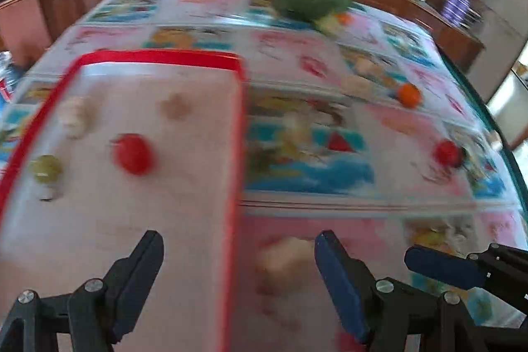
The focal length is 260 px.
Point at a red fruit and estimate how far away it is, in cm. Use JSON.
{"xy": [133, 152], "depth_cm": 17.4}
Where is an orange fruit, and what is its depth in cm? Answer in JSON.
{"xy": [409, 95], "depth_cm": 26.4}
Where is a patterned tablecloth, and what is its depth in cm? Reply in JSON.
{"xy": [325, 217], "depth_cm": 18.7}
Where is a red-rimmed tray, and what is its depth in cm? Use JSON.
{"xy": [239, 113], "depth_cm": 19.7}
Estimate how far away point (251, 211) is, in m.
0.18
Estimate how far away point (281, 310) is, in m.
0.15
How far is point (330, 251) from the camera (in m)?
0.09
